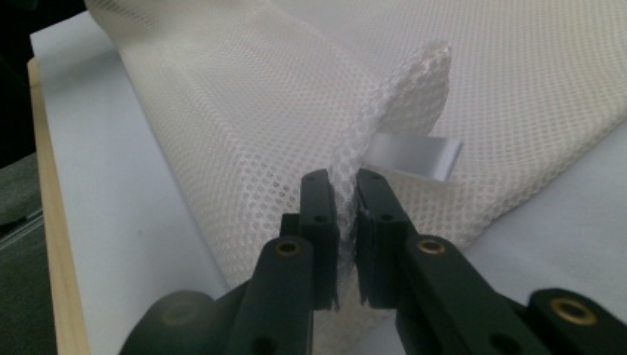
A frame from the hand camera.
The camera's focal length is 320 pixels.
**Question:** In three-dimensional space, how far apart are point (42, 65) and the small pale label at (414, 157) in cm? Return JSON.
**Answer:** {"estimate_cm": 48.2}

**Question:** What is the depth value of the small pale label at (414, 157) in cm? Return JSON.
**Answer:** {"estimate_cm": 13.1}

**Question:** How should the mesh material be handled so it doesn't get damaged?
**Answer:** Grip it gently and lift it slowly so the mesh doesn't snag or tear.

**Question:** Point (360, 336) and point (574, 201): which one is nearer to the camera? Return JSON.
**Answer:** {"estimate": "point (360, 336)"}

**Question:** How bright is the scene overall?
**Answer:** Fairly dim and muted

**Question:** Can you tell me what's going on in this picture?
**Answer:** A dark robotic gripper is pinching a fold of white mesh fabric that lies on a pale surface, with a small whitish tag sticking out beside the fold.

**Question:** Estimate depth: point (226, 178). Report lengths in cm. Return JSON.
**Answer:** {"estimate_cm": 16.4}

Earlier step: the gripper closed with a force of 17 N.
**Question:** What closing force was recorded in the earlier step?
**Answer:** The recorded closing force was 17 N.

